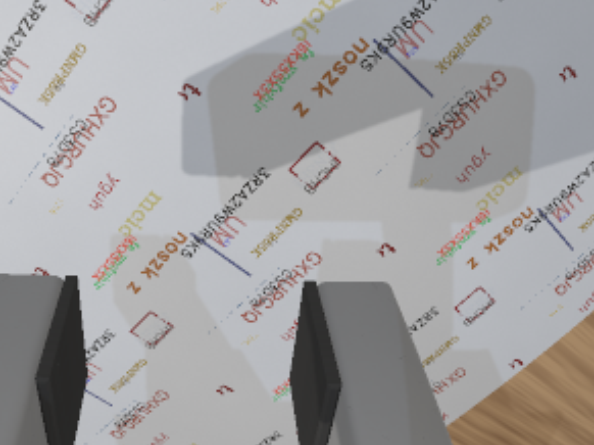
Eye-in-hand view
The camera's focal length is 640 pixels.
Operator: I need the actual distance from the spot at pixel (456,172) to the spot at pixel (411,19), not the on-screen one.
Robot: 3.7 cm
Operator: I need the actual distance from the spot at pixel (411,260) to the spot at pixel (484,147), not the on-screen one.
Robot: 3.3 cm
Operator: I need the actual distance from the spot at pixel (248,123) to the spot at pixel (125,431), not the on-screen one.
Robot: 10.2 cm
Operator: Does the spot at pixel (239,76) lie beyond 22 cm of the camera?
Robot: no
